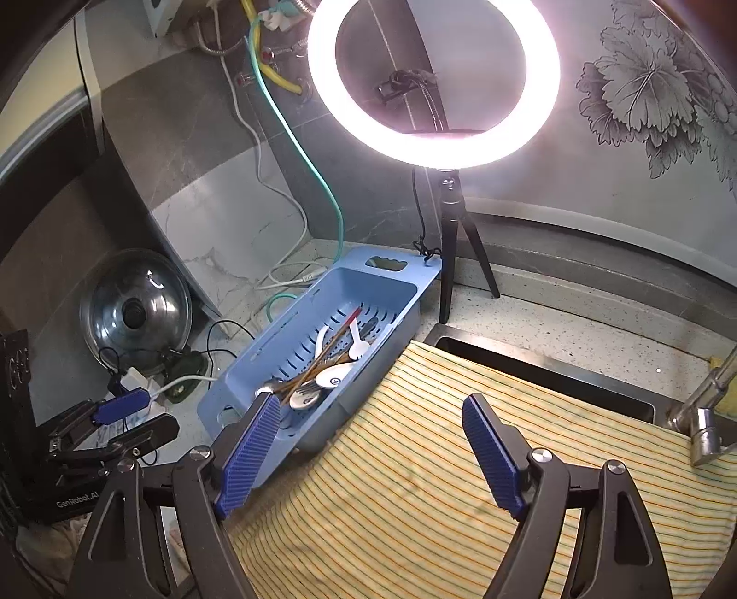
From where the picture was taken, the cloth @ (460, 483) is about 9.0 inches away.
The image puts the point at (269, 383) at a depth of 15.3 inches.
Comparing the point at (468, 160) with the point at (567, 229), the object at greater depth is the point at (567, 229).
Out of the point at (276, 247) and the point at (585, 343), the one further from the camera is the point at (276, 247).
